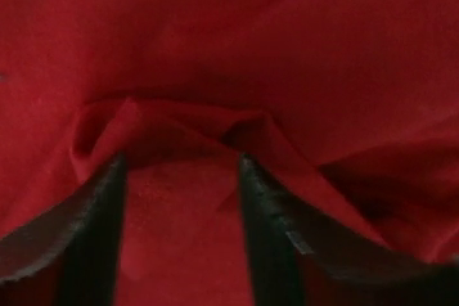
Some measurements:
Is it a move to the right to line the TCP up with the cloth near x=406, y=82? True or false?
True

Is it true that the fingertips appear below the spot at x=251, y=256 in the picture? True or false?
False

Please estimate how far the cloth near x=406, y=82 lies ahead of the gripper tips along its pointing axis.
1.1 centimeters

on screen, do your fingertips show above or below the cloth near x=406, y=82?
Below

